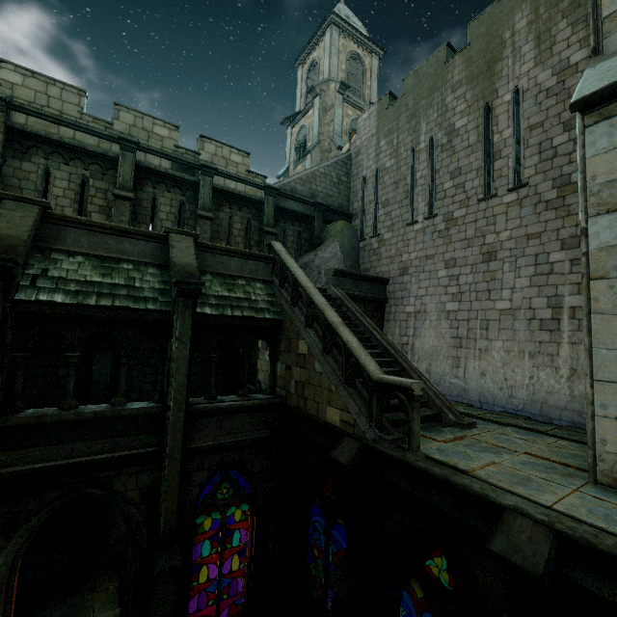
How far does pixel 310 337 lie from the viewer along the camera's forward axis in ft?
27.7

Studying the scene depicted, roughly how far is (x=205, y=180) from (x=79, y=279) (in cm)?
720

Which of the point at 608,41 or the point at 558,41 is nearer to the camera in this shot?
the point at 608,41

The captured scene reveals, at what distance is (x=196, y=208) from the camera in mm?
12477

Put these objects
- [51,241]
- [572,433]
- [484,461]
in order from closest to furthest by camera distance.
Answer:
[484,461] → [572,433] → [51,241]

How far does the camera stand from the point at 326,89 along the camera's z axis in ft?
74.5

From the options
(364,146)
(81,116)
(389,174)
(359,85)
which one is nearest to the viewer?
(81,116)

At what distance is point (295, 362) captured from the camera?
8836mm

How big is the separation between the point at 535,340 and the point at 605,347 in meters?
4.56

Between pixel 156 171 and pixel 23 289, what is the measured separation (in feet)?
23.7

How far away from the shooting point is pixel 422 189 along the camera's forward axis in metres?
13.3

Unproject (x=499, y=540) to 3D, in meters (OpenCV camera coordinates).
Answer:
(2.33, 2.82, 3.76)

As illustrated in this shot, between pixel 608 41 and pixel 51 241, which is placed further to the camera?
pixel 51 241

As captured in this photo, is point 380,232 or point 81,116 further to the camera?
point 380,232

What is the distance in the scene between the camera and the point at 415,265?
42.6ft

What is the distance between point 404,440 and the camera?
20.1 feet

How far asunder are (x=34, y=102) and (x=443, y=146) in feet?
47.8

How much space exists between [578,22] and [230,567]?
22.0 m

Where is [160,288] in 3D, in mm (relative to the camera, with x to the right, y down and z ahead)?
(-3954, -528, 8242)

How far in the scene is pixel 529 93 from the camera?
10039 millimetres

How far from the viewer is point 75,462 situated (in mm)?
6488

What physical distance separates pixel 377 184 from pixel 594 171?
11.7 meters

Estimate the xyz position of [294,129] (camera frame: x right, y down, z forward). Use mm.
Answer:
(-1148, -14682, 25328)
